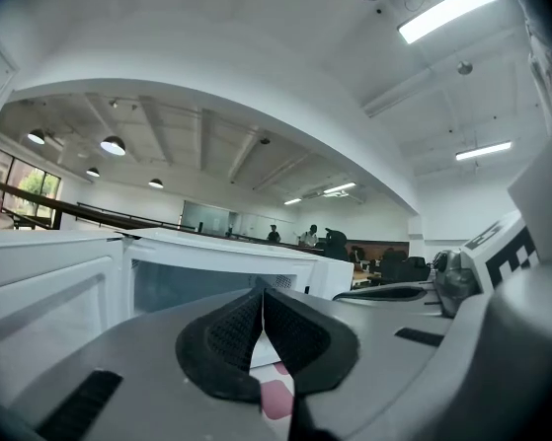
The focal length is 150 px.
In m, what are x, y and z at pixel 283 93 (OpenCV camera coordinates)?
(0.115, -1.391, 1.327)

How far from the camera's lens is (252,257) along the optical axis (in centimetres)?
23.3

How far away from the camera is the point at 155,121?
2510 millimetres

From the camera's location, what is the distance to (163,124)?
104.34 inches

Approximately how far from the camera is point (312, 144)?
1.586 meters

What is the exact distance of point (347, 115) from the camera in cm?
178.0

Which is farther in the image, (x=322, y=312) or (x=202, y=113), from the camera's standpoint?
(x=202, y=113)

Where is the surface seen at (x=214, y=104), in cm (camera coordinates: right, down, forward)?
(-53.9, -106.9, 107.2)

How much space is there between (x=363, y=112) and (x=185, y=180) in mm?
5070

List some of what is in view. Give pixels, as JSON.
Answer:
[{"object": "microwave", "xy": [230, 274]}]

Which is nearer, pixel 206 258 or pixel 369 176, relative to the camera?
pixel 206 258

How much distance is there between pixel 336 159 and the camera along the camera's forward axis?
182.2 centimetres

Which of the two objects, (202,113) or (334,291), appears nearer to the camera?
(334,291)

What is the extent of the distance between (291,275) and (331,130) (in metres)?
1.909

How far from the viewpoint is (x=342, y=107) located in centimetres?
173.6

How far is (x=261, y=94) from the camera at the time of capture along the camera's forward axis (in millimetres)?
1197

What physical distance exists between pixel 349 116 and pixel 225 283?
2.498 m

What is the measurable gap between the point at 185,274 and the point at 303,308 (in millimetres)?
443
